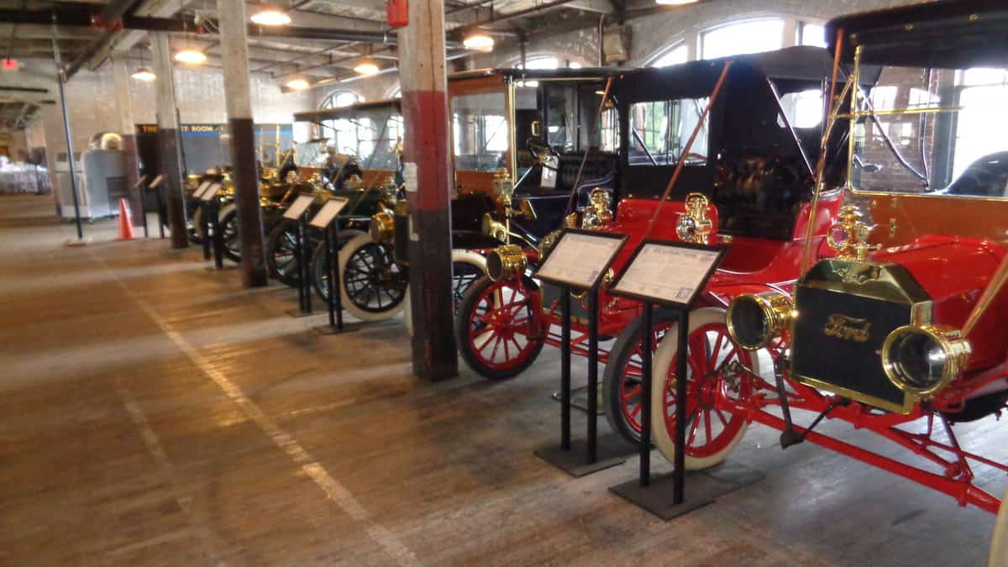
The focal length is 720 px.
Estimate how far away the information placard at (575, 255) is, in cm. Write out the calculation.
Endpoints: (535, 275), (627, 238)
Actual size ~ 43.3 cm
Size in the image = sqrt((627 - 535)**2 + (275 - 238)**2) = 99 px
Depth = focal length * actual size / size in the image = 720 * 43.3 / 99 = 314.9 cm
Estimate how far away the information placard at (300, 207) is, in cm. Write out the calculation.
Endpoints: (310, 195), (288, 219)
Actual size ~ 27.6 cm
Size in the image = sqrt((310 - 288)**2 + (219 - 195)**2) = 33 px
Depth = focal length * actual size / size in the image = 720 * 27.6 / 33 = 602.2 cm
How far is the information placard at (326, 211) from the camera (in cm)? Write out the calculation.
Endpoints: (340, 197), (316, 227)
Actual size ~ 30.1 cm
Size in the image = sqrt((340 - 316)**2 + (227 - 197)**2) = 38 px
Depth = focal length * actual size / size in the image = 720 * 30.1 / 38 = 570.3 cm
